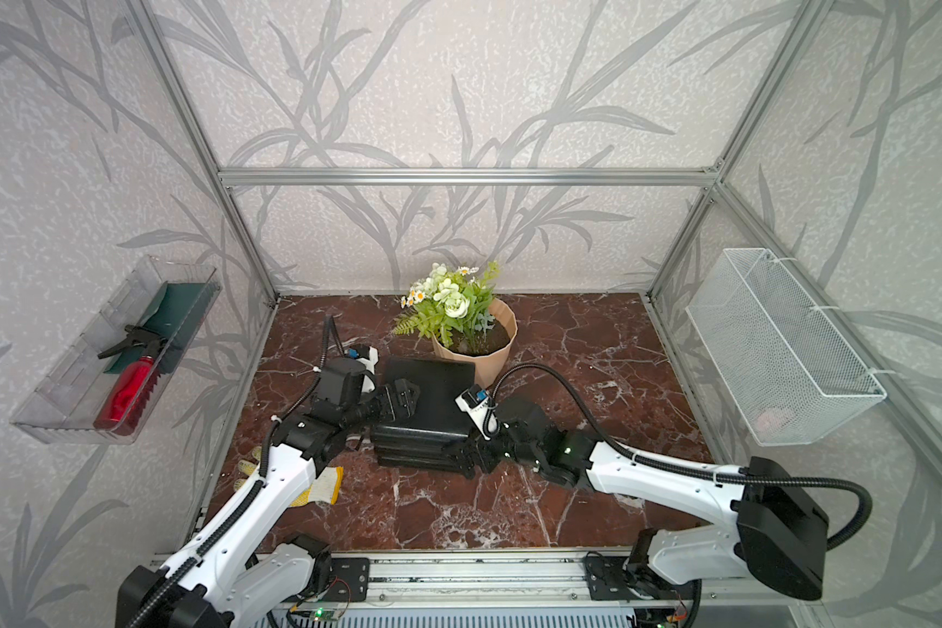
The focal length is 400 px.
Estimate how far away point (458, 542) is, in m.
0.796
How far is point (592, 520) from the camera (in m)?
0.823
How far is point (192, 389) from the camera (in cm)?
90.3
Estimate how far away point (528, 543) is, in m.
0.793
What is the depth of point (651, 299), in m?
1.257
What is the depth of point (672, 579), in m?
0.615
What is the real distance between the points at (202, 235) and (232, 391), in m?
0.401
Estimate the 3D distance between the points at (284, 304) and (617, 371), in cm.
97.2
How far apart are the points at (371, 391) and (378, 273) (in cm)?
62.8
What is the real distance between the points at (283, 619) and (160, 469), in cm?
37.9
